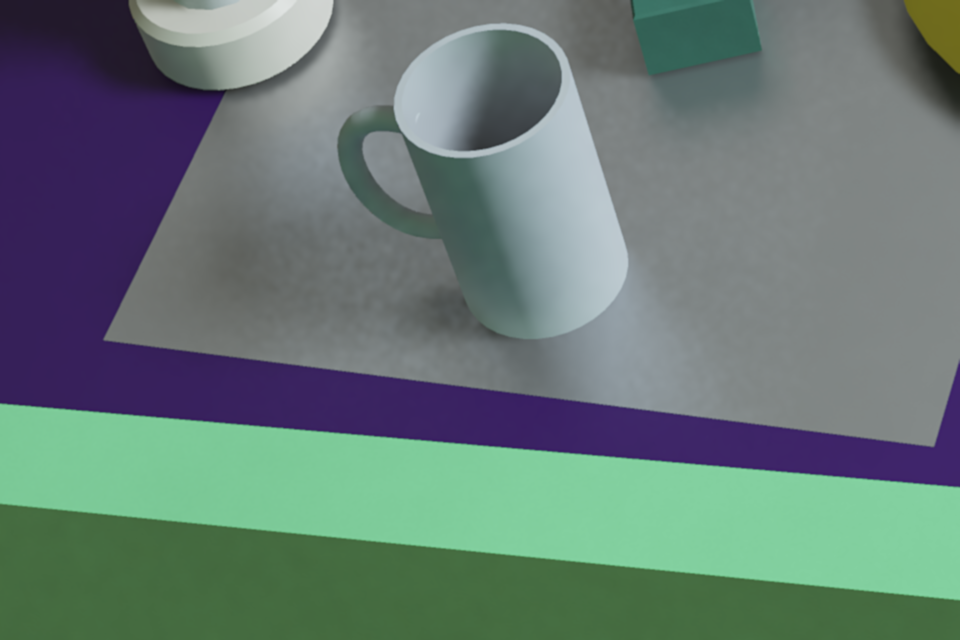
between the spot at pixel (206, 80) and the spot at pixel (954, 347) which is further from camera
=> the spot at pixel (206, 80)
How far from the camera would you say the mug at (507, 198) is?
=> approx. 110.4 cm
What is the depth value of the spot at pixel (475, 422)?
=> approx. 114.9 cm
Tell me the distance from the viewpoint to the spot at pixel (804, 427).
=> approx. 111.0 cm
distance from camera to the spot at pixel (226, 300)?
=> approx. 122.0 cm
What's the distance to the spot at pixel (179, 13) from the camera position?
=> approx. 128.3 cm
